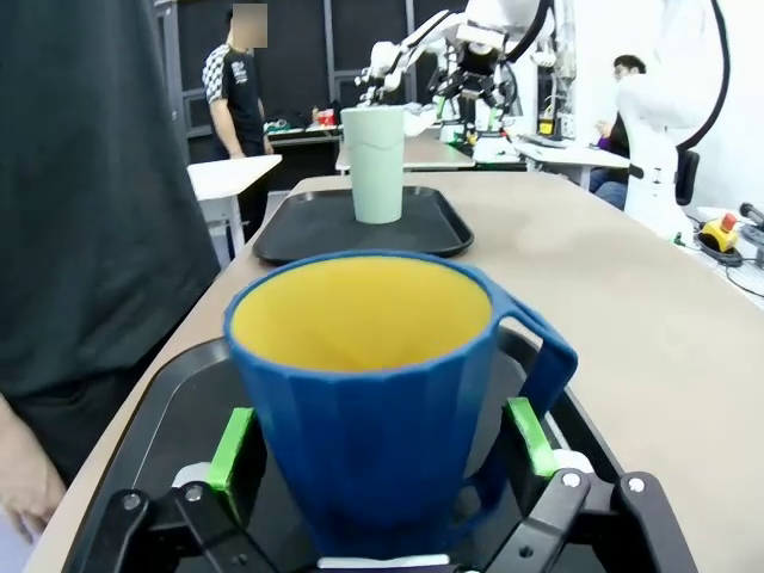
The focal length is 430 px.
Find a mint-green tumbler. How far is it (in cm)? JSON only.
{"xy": [375, 136], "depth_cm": 53.5}
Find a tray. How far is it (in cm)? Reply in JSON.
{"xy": [314, 223], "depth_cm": 59.3}
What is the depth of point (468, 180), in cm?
85.2
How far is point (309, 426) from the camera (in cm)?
9.6
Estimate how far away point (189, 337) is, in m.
0.336
